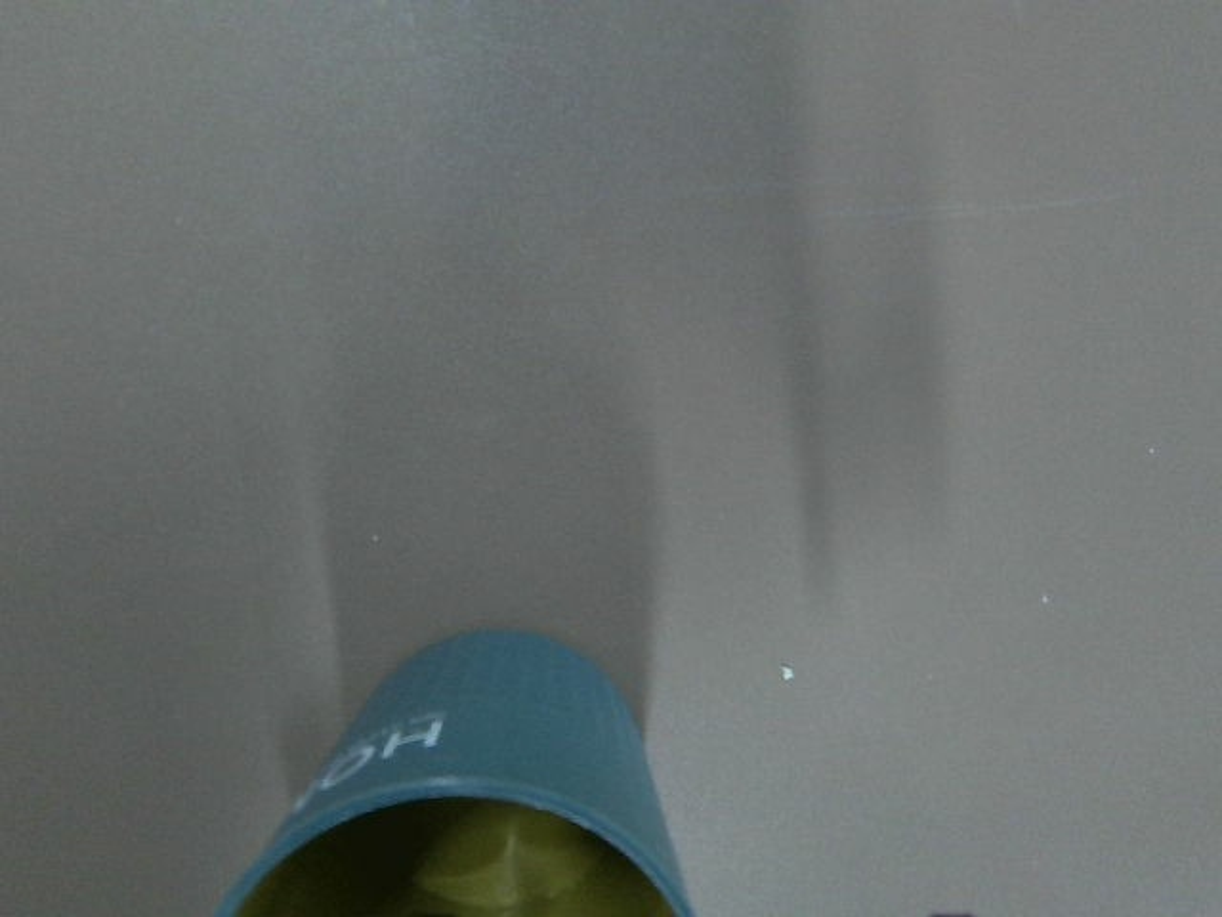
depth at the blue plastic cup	7 inches
